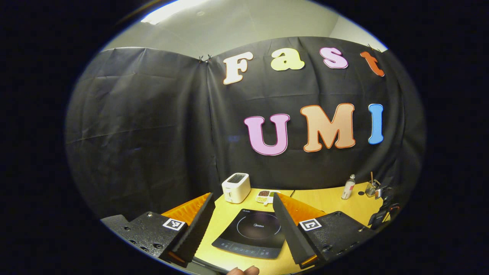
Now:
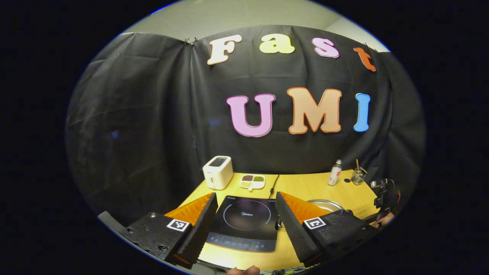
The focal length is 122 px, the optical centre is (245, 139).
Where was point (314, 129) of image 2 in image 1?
[328, 146]
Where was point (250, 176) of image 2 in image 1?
[267, 191]
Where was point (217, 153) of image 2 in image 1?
[236, 170]
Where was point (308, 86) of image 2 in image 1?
[320, 103]
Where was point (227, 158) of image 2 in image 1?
[246, 175]
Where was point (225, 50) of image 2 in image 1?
[239, 69]
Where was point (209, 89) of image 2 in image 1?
[227, 109]
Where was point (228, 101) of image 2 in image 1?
[246, 121]
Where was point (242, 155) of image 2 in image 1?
[259, 173]
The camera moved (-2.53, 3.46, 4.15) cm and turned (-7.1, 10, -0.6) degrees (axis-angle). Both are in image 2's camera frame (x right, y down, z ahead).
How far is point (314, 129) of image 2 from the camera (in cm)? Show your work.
Match in image 1: (328, 146)
Lens distortion: too large to triangulate
Depth by eye ≈ 61.9 cm
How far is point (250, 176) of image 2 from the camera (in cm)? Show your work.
Match in image 1: (267, 191)
Lens distortion: too large to triangulate
Depth by eye ≈ 77.6 cm
